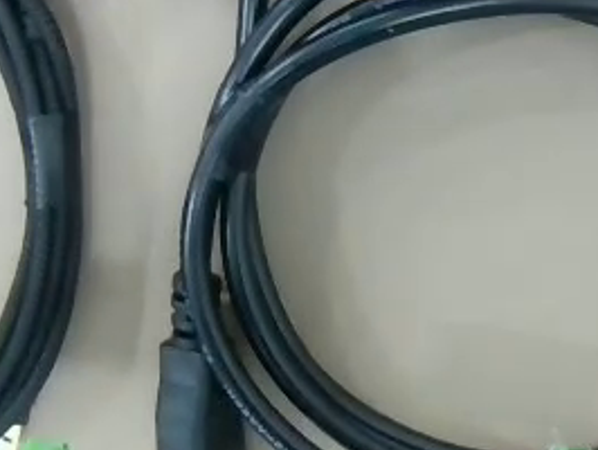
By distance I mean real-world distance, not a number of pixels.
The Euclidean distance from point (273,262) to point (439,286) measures 4.0 centimetres.
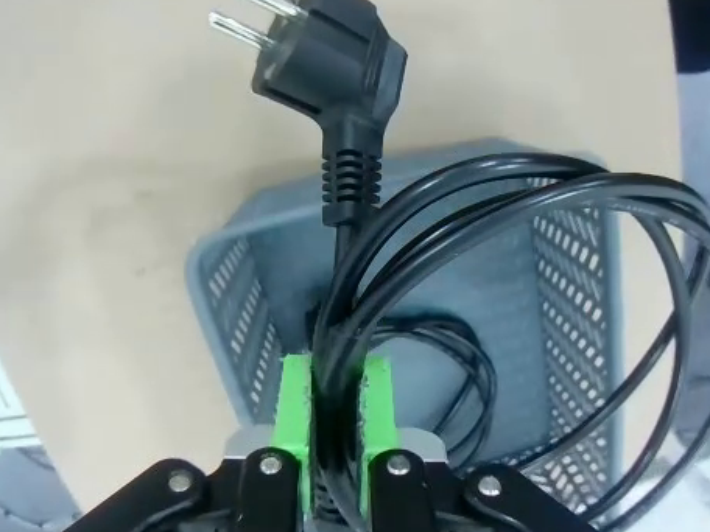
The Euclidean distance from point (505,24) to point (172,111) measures 23.5 centimetres.
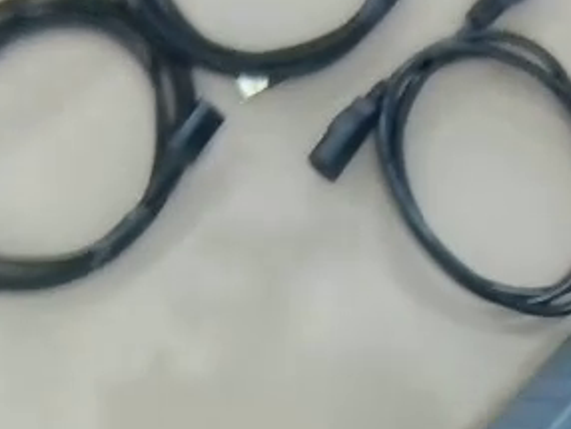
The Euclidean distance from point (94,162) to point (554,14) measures 28.1 centimetres.
